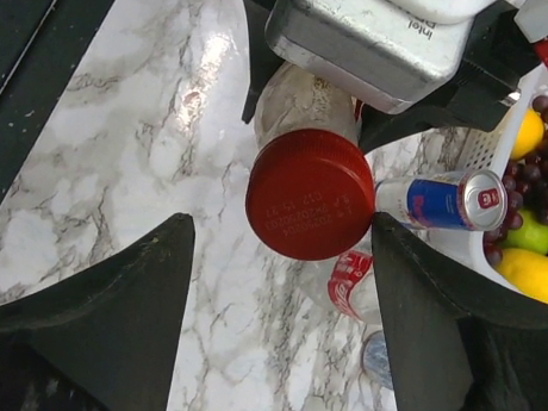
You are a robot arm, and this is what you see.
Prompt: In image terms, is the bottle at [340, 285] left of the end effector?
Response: nope

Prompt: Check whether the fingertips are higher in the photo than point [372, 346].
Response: Yep.

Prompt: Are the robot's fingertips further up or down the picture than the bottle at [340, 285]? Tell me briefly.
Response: The robot's fingertips are further up in the picture.

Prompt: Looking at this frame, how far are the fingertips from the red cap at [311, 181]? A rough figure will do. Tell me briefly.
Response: I estimate 2 cm.

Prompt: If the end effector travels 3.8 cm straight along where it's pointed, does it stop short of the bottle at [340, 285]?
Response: yep

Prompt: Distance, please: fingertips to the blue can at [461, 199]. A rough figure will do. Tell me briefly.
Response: Something like 27 cm.

